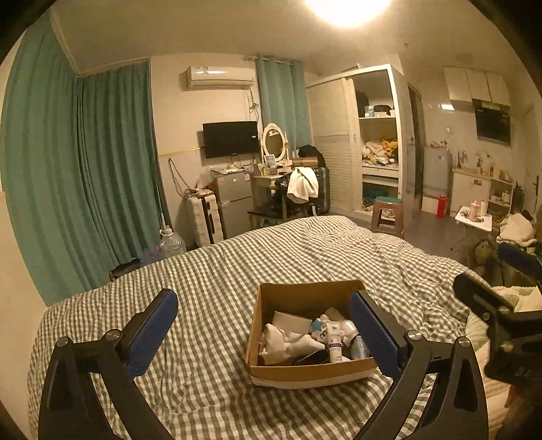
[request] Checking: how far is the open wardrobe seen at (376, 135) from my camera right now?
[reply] 2.39 meters.
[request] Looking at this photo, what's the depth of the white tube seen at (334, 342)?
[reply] 0.32 meters.
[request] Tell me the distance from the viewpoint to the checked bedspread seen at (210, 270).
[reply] 0.65 meters.
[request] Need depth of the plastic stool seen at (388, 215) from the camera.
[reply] 2.06 meters.
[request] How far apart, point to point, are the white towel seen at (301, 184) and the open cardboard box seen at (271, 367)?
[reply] 1.53 meters.
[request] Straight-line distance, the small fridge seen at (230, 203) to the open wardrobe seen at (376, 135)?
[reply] 2.21 meters.
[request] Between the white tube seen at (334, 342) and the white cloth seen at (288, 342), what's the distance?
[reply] 0.09 meters.
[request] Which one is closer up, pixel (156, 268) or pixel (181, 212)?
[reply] Pixel (156, 268).
